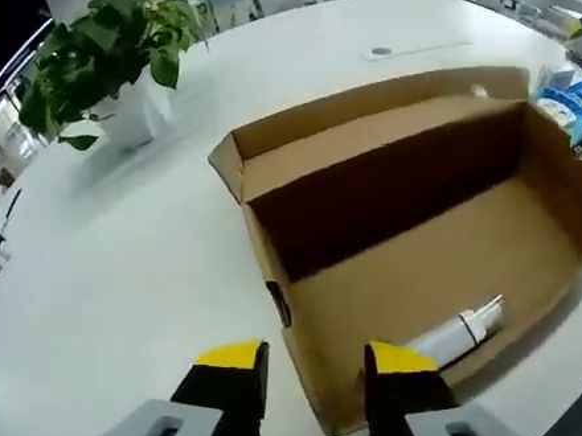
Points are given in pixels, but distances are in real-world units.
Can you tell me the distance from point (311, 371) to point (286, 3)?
311.5 centimetres

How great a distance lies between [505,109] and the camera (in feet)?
0.623

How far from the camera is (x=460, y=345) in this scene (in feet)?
0.490

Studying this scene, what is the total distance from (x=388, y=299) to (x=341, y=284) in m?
0.041

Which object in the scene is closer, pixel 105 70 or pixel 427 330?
pixel 427 330

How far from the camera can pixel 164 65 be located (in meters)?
0.326

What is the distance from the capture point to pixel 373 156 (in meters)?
0.191

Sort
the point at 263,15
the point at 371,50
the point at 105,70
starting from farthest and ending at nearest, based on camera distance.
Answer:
the point at 263,15 → the point at 371,50 → the point at 105,70

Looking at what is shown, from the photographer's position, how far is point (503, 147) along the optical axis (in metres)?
0.219

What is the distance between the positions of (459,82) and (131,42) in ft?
1.530

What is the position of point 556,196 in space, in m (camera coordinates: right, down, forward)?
(0.270, -0.022, 0.188)

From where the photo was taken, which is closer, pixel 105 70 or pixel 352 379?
pixel 352 379

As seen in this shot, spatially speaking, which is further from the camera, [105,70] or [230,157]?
[105,70]

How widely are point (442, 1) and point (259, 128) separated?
3.163 ft

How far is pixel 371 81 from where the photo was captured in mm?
399

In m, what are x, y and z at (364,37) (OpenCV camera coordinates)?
(0.156, -0.407, 0.516)

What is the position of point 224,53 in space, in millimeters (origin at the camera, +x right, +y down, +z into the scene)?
(-189, -439, 641)

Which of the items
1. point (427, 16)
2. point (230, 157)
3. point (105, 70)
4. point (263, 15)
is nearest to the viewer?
point (230, 157)

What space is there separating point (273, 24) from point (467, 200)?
793 mm

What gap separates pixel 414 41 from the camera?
47.1 cm

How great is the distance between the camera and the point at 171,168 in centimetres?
38.7

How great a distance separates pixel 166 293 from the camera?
0.269 m

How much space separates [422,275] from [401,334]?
0.178 feet
